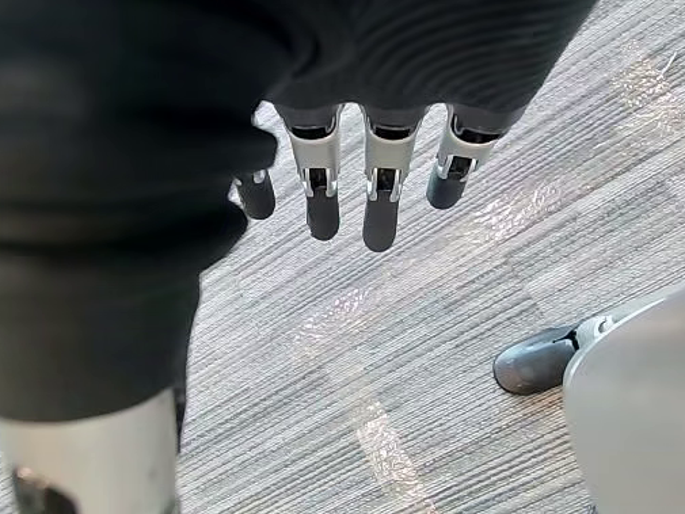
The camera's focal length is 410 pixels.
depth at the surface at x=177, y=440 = 6.6 cm.
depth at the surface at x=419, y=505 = 53.1 cm.
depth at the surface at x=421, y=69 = 6.4 cm.
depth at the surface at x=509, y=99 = 7.5 cm.
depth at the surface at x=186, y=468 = 65.5 cm.
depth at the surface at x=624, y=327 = 17.7 cm.
